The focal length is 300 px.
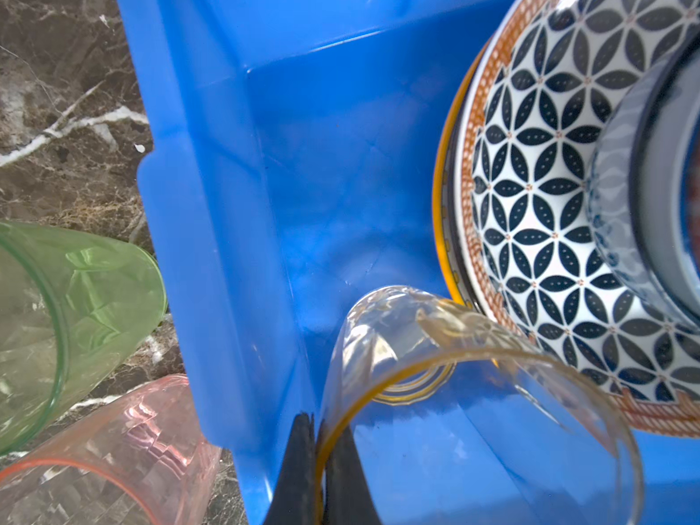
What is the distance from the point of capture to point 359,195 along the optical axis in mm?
179

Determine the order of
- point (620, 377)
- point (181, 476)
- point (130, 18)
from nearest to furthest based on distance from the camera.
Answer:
point (130, 18) → point (181, 476) → point (620, 377)

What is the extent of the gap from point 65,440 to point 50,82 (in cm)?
19.2

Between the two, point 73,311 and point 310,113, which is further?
point 310,113

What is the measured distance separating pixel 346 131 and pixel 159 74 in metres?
0.110

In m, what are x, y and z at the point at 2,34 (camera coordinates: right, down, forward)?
(-0.211, -0.130, 0.159)

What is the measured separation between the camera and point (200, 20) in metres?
0.109

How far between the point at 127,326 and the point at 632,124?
0.214 m

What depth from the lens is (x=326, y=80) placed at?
0.171m

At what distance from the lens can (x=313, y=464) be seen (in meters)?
0.073

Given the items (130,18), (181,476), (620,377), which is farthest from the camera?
(620,377)

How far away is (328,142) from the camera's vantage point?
175mm

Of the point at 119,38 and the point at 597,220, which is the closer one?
the point at 597,220

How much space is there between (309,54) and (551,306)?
0.180 metres

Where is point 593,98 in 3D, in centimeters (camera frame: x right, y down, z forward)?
(11.6, -7.4, 15.8)

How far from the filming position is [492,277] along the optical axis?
142 mm

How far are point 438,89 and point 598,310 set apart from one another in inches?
5.43

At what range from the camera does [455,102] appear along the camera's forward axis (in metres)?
0.145

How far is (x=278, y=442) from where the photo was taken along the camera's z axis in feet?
0.347

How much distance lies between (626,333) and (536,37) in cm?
13.9

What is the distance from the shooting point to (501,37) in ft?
0.402

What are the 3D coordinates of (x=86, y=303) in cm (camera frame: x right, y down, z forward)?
(-10.2, 1.5, 10.5)

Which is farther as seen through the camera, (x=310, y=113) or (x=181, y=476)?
(x=310, y=113)
